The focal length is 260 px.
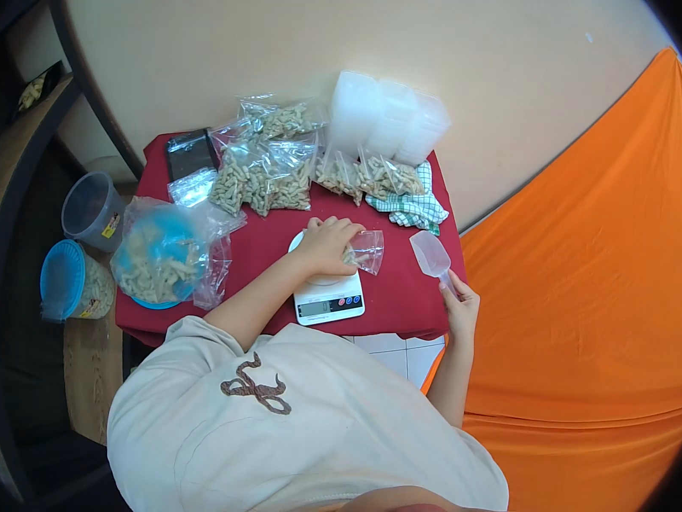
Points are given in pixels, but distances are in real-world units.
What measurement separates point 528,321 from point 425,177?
2.486 feet

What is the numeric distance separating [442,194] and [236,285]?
56.7cm

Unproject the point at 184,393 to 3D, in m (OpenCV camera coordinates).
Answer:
(-0.119, 0.107, 0.156)

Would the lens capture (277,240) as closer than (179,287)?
No

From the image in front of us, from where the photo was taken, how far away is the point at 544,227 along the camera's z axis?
769mm

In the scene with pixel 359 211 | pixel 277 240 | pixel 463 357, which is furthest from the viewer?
pixel 359 211

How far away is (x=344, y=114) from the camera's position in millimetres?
475

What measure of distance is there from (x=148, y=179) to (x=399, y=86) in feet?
2.08

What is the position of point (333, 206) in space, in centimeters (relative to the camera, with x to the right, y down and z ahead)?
(-1.7, -11.0, 57.4)

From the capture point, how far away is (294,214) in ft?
1.81

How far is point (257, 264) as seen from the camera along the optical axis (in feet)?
1.68

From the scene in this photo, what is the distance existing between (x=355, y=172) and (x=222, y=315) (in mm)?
396

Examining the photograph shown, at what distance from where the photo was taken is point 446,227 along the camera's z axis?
0.62 m

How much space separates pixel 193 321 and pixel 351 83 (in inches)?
20.20

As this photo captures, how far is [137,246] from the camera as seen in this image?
418 millimetres

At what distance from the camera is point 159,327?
0.41 m

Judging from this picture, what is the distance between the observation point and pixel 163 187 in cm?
49.7

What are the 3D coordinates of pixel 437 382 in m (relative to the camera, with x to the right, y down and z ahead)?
(0.177, 0.228, 0.413)

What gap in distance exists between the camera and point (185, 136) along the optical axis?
0.54 meters

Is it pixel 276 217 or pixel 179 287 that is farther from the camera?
pixel 276 217

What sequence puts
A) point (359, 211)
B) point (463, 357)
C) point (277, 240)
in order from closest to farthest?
point (463, 357) → point (277, 240) → point (359, 211)

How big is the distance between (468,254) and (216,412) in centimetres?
128.6
